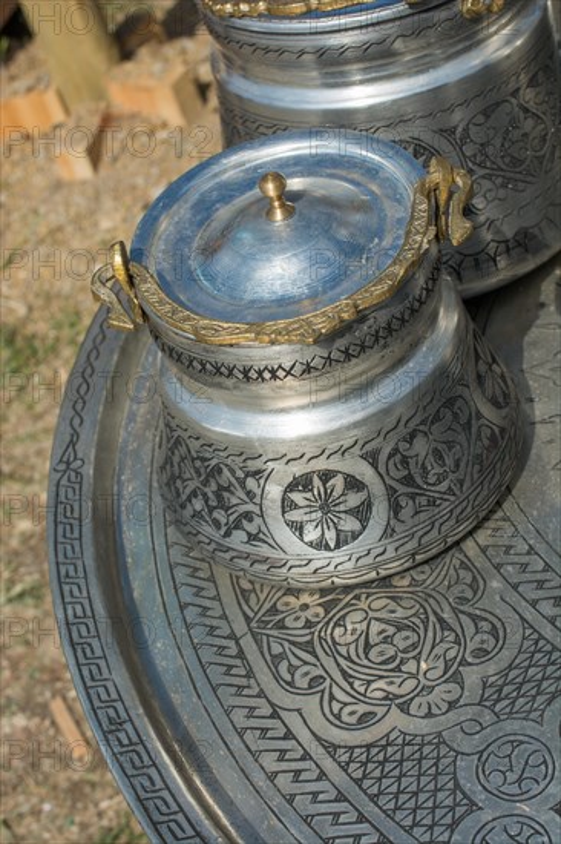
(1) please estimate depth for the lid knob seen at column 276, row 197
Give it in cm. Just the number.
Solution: 102.7
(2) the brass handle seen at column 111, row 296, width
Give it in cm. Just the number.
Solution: 2.4
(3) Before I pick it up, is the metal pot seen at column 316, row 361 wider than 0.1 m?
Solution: Yes.
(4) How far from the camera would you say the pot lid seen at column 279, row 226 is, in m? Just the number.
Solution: 1.031
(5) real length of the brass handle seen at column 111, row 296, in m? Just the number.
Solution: 0.050
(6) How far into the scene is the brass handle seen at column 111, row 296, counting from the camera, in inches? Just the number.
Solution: 42.2
